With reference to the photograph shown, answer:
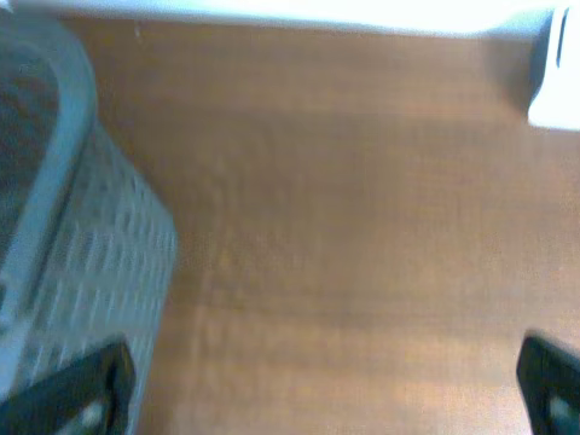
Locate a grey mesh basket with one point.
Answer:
[50,242]

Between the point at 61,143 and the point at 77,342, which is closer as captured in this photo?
the point at 61,143

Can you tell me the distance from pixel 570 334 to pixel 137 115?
609mm

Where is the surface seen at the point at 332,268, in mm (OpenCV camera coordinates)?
(52, 61, 465)

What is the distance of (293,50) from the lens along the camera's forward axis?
0.563m

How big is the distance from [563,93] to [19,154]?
59.9 cm

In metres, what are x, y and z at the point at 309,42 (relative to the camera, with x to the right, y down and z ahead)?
(0.030, -0.251, 0.563)

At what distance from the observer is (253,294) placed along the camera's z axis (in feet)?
1.531

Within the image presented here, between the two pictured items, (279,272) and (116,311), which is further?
(279,272)

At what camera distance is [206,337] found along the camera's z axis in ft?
1.504

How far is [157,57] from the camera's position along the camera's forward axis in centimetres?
58.3

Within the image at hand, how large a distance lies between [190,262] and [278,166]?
0.162 meters

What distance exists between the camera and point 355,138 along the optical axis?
20.17 inches

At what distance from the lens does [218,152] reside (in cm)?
52.7

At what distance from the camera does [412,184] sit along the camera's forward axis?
0.485 meters

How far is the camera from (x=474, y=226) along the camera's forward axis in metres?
0.460

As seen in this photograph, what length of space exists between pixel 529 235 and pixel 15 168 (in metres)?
0.589
